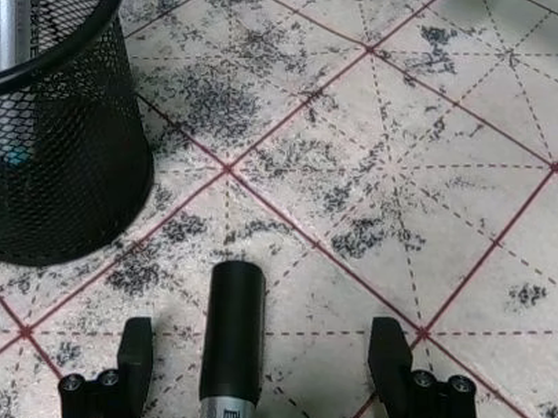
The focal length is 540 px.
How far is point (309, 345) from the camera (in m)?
0.187
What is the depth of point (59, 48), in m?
0.135
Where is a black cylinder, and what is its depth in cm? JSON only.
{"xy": [234, 320], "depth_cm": 17.6}
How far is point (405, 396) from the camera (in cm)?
13.8
